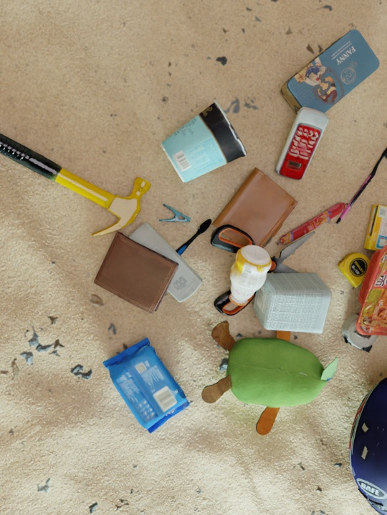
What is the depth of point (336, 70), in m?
1.153
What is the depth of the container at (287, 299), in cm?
117.6
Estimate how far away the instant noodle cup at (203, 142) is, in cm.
112.5
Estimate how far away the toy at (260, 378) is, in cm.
119.6
